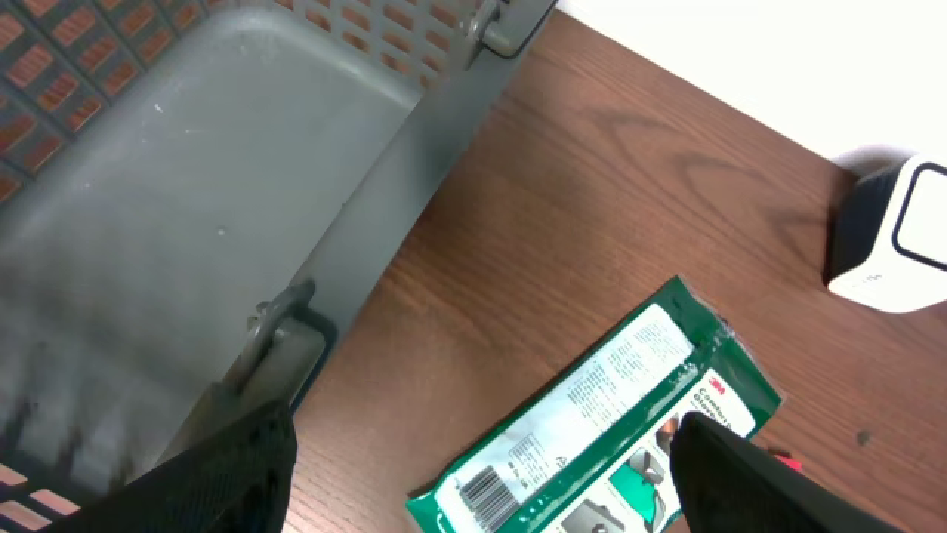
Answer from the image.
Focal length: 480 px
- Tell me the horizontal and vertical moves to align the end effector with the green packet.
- Right: 2.6 inches, down: 8.7 inches.
